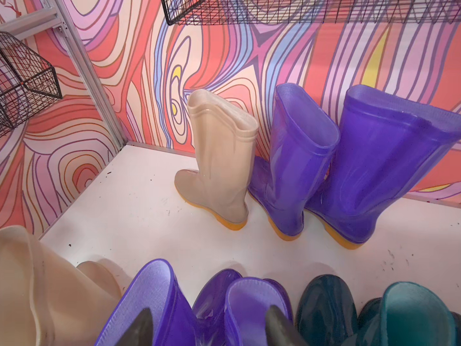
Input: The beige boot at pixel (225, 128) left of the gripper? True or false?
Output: False
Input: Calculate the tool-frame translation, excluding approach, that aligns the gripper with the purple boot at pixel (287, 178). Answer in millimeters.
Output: Right by 127 mm; down by 54 mm
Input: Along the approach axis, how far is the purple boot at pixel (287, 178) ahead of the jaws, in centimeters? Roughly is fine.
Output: 28 cm
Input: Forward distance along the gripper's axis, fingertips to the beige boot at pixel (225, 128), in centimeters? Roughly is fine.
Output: 31 cm
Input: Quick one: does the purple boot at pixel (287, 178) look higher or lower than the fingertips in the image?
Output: Higher
